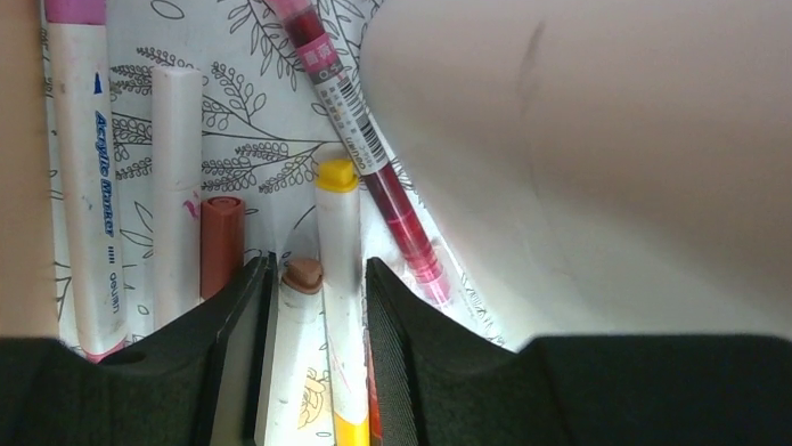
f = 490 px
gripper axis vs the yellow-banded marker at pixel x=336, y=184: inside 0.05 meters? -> yes
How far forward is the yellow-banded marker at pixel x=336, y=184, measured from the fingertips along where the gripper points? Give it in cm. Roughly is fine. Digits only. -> 1
